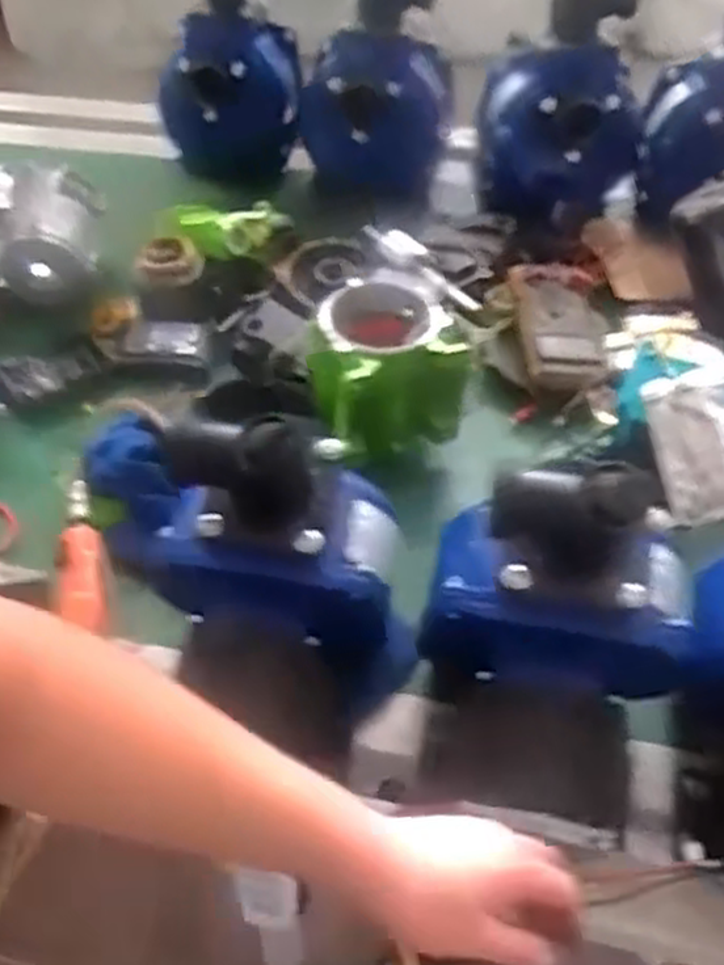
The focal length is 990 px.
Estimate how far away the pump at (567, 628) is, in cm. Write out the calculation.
Edges: (574, 461), (574, 820)
True size ≈ 28.3 cm
Apparent size = 820 - 461 = 359 px
Distance from the camera = focal length * true size / apparent size = 990 * 28.3 / 359 = 78.0 cm
